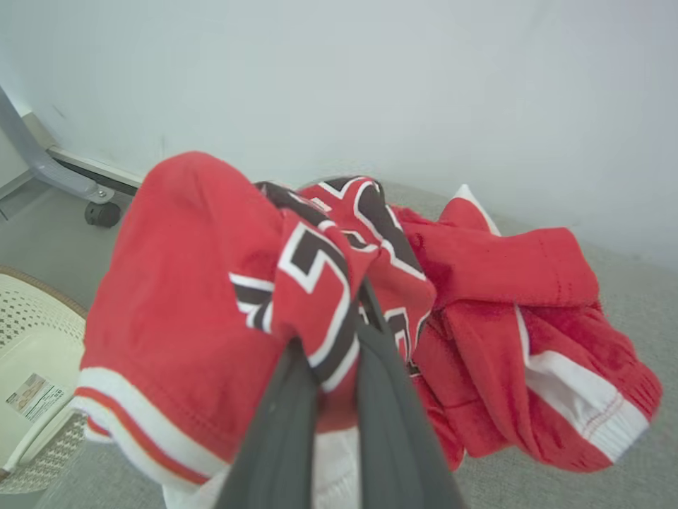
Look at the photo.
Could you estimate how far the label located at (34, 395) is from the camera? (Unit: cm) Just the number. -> 54.3
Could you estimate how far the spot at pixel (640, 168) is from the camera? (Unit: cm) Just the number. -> 33.7
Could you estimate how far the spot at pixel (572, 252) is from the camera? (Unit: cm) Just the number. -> 16.4
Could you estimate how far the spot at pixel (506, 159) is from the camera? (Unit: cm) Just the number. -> 38.1
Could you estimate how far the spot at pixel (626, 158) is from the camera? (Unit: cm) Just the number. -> 33.8
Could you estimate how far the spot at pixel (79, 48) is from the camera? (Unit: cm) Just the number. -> 50.9
